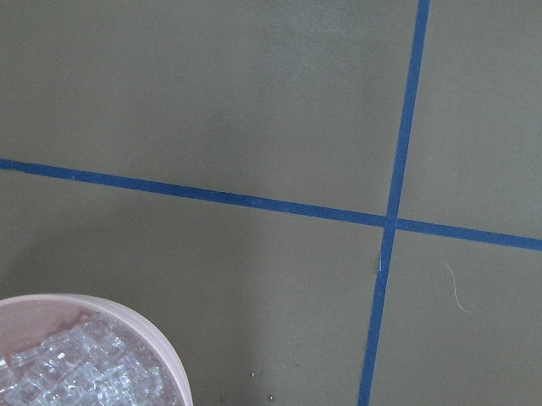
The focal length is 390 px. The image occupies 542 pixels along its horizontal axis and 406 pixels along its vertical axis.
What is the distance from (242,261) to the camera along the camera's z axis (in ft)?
1.17

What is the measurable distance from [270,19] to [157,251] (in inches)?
9.28

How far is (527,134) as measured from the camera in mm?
355

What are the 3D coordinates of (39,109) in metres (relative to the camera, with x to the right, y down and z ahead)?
(-0.214, -0.085, 0.359)

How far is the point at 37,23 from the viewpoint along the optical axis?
1.184ft

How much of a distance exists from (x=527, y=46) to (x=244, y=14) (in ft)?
0.85

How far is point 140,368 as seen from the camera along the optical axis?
0.31m

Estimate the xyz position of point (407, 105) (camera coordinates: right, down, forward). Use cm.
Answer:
(12.3, -8.8, 35.6)

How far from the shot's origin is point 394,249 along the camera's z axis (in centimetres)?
35.4

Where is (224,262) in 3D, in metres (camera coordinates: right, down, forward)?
(-0.043, 0.055, 0.356)

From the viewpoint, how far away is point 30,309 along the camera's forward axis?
0.29 metres

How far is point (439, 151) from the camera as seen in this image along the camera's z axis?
0.35 m

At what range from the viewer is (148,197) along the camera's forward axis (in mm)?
357

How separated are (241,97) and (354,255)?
0.18 m

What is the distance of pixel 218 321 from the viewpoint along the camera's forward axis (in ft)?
1.16

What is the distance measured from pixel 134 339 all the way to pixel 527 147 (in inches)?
15.05

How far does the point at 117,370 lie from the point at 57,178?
0.587 feet

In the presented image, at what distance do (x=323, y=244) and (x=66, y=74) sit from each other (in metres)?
0.28
